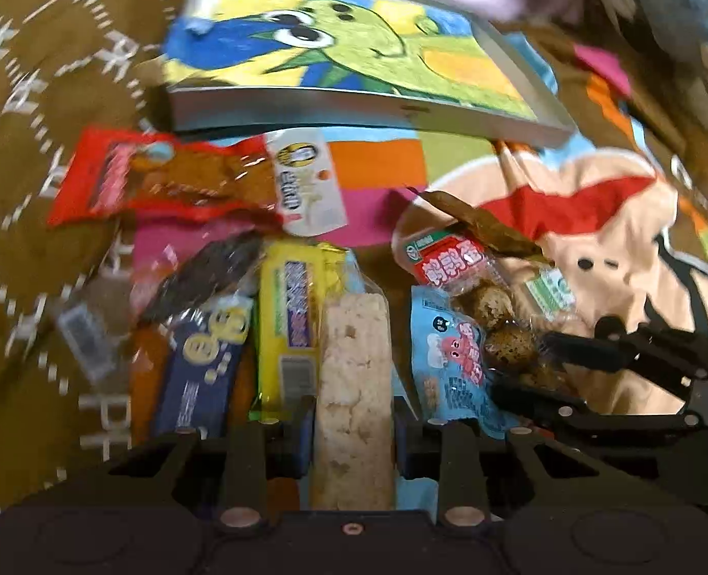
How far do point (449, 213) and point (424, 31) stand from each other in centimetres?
28.5

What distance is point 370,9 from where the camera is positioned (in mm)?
357

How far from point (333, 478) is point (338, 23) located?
0.399m

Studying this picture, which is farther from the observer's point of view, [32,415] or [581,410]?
[581,410]

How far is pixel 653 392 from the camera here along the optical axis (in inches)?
7.92

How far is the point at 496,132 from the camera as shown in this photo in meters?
0.289

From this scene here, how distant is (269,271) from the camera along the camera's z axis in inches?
7.74

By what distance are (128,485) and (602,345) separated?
22.1 cm

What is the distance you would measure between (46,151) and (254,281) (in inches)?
5.88

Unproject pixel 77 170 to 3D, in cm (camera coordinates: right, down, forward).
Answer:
(-15.6, -6.9, 16.8)

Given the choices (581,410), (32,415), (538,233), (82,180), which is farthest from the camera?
(538,233)

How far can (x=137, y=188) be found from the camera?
0.602 ft

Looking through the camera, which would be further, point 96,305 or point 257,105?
point 257,105

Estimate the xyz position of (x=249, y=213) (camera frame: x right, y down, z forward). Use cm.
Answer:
(-5.7, -4.1, 20.1)

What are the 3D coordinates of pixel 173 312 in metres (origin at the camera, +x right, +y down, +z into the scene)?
(-0.083, 0.011, 0.163)

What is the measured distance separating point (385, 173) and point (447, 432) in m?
0.201

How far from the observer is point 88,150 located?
175 mm

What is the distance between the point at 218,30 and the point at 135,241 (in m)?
0.228

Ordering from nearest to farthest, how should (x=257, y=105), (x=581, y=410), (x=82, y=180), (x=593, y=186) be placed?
(x=581, y=410)
(x=82, y=180)
(x=257, y=105)
(x=593, y=186)

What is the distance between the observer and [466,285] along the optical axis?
224 mm

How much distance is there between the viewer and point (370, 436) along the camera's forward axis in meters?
0.122

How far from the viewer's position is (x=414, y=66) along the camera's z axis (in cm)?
32.1

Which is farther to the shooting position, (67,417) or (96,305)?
(96,305)
